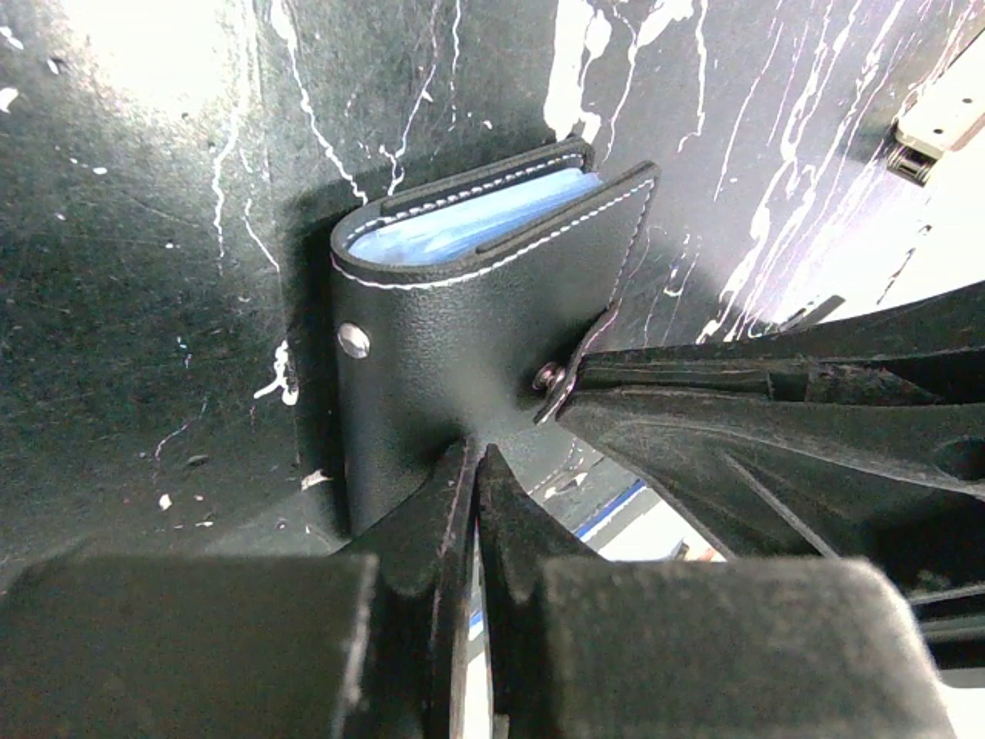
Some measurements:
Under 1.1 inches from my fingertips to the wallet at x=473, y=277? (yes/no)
No.

